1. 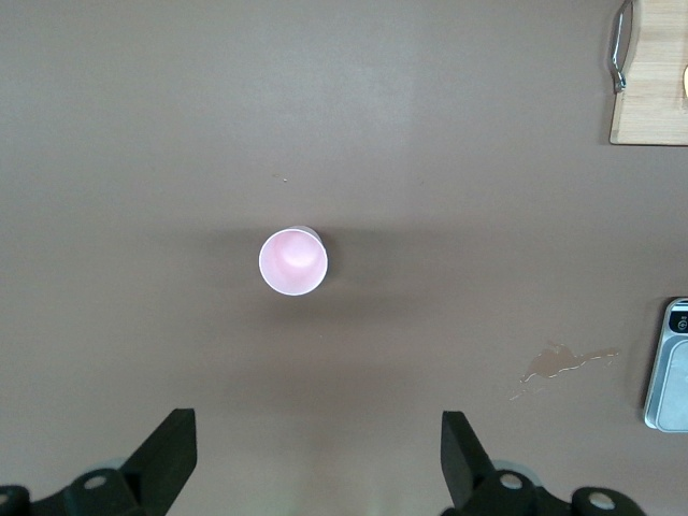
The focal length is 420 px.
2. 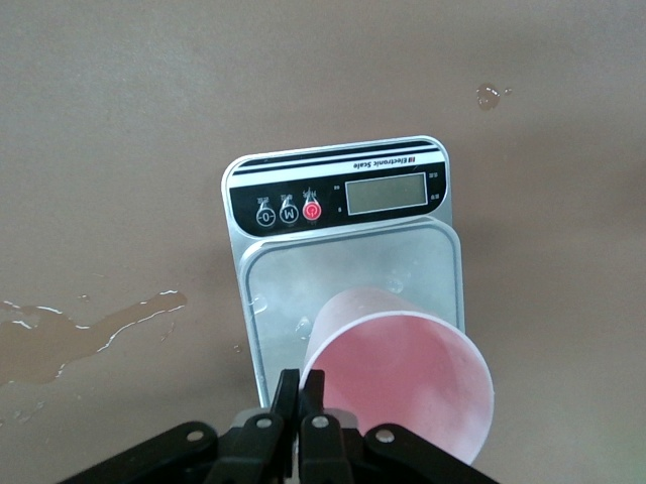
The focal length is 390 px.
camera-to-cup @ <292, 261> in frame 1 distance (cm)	54
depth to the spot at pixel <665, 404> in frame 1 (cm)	58
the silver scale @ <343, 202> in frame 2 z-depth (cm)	25
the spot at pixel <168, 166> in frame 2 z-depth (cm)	25
